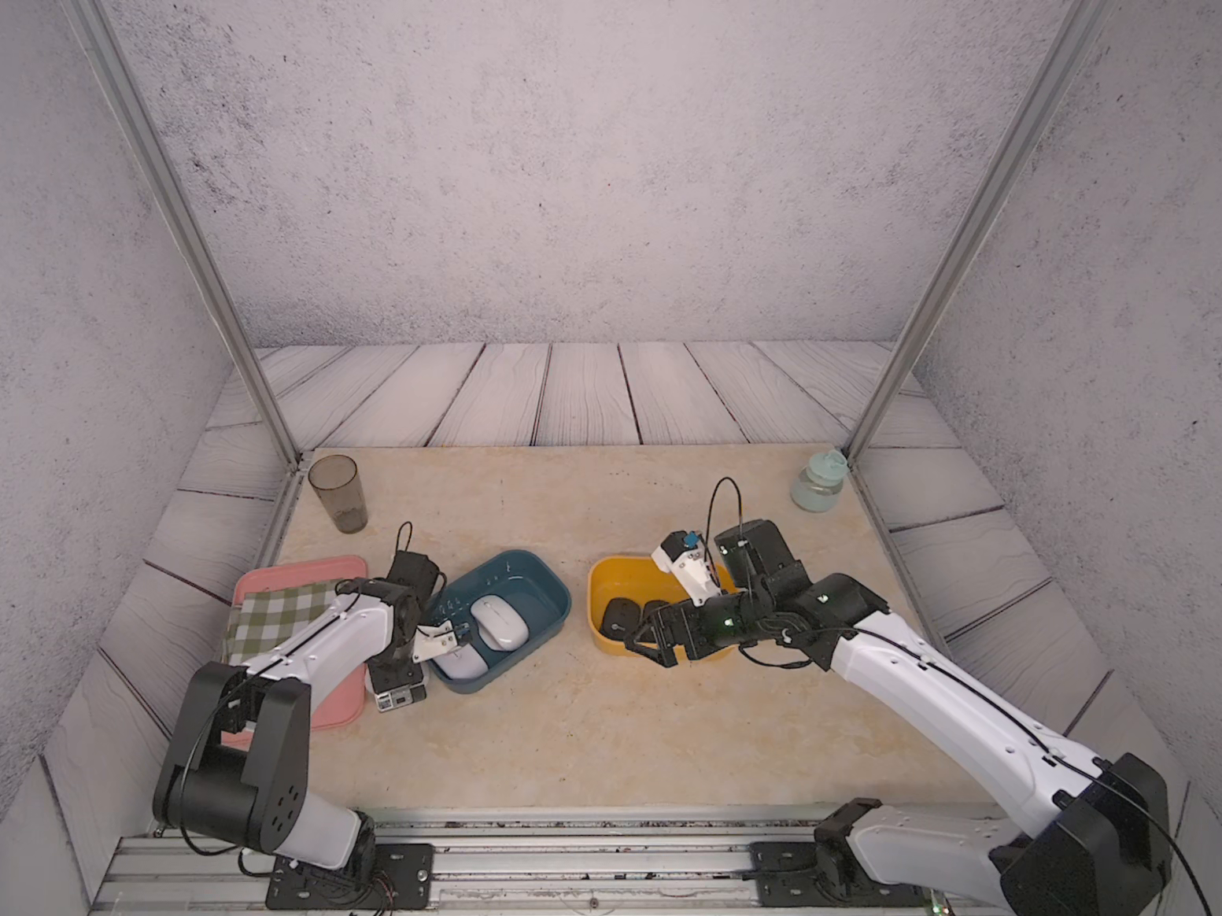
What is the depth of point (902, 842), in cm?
57.2
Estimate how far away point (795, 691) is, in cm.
90.7
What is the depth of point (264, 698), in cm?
48.1
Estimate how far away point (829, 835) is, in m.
0.660
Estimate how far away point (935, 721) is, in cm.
47.5
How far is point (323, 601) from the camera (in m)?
0.993
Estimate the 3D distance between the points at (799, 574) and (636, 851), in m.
0.438
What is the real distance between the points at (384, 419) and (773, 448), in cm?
81.7
